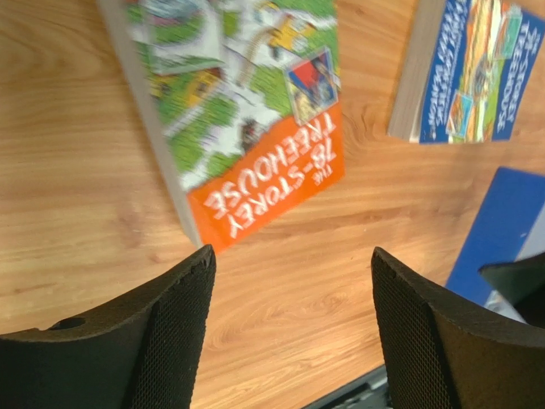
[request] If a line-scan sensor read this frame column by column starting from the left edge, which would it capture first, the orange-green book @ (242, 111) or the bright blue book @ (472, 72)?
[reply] The orange-green book.
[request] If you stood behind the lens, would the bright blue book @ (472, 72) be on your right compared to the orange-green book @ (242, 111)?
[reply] Yes.
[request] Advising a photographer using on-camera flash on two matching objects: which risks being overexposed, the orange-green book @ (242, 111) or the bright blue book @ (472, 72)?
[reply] The orange-green book.
